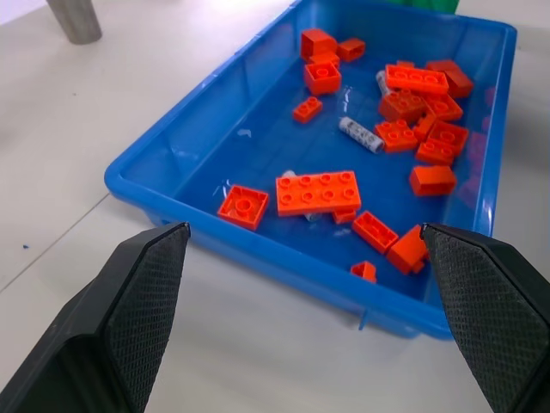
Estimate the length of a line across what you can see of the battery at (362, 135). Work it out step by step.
Actual span ≈ 4.7 cm
Endpoints: (339, 119), (380, 148)
Span in the image = √((380 − 339)² + (148 − 119)²) = 50 px
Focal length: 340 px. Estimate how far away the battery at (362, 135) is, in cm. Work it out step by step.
Depth = focal length × actual span ÷ span in the image = 340 × 4.7 ÷ 50 = 32.0 cm
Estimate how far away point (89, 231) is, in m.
0.260
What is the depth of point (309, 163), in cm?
29.7
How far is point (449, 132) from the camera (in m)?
0.299
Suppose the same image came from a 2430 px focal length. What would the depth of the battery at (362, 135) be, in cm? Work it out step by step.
Depth = focal length × actual span ÷ span in the image = 2430 × 4.7 ÷ 50 = 228.4 cm
